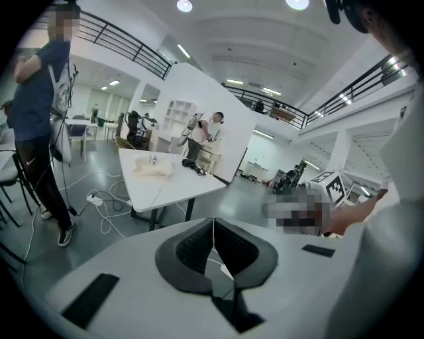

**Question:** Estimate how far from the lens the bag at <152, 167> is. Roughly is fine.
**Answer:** 0.6 m.

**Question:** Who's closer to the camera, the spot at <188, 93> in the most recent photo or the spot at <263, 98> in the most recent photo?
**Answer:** The spot at <188, 93> in the most recent photo.

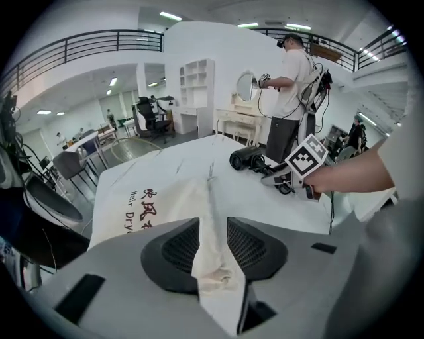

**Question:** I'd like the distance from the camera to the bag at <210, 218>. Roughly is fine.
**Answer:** 0.2 m.

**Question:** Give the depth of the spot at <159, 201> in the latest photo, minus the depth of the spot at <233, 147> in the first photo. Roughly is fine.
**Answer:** -2.6 m.

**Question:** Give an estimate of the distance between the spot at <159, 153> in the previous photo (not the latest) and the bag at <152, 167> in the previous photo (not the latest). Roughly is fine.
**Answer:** 0.5 m.

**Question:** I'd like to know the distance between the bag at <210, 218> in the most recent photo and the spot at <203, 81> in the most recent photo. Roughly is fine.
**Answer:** 2.9 m.

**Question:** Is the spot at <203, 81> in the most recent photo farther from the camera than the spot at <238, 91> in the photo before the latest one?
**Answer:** No.

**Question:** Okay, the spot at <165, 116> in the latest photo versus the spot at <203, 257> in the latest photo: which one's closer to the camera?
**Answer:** The spot at <203, 257> in the latest photo.

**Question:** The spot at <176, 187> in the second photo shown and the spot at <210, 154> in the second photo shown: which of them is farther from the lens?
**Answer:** The spot at <210, 154> in the second photo shown.

